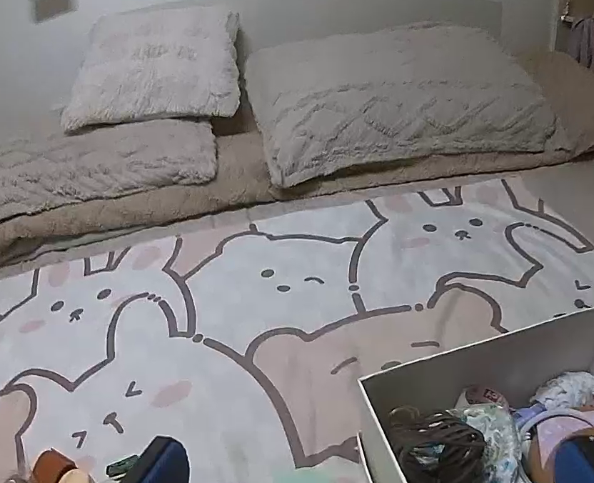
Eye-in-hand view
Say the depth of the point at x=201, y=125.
90.4 centimetres
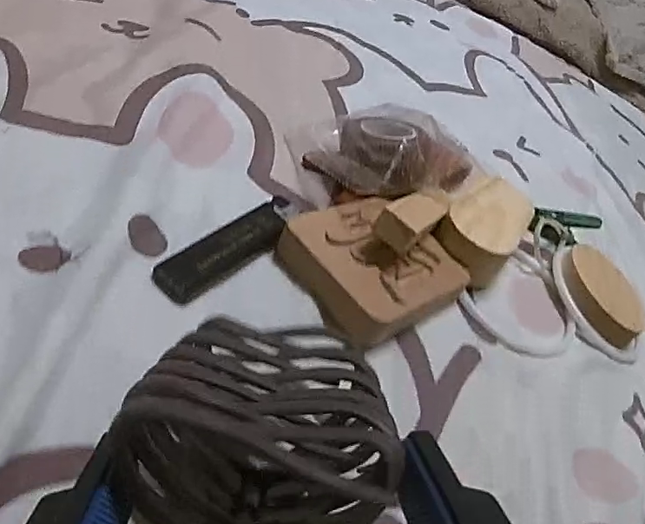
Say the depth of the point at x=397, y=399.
19.7 centimetres
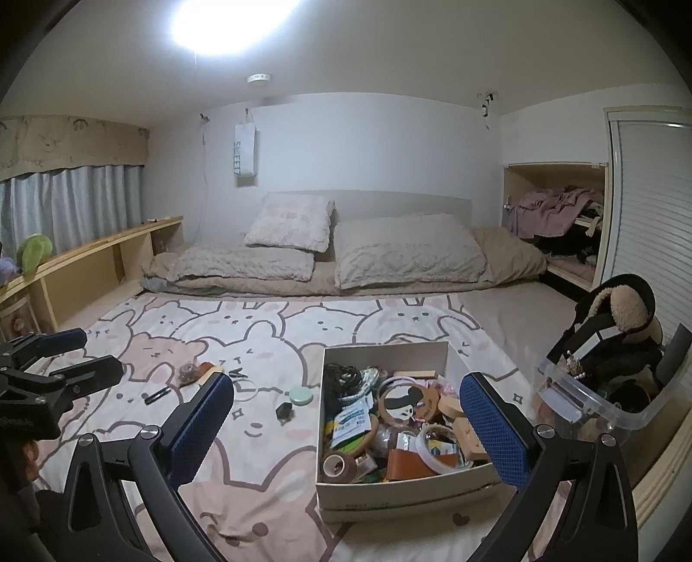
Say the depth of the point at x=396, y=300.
99.4 centimetres
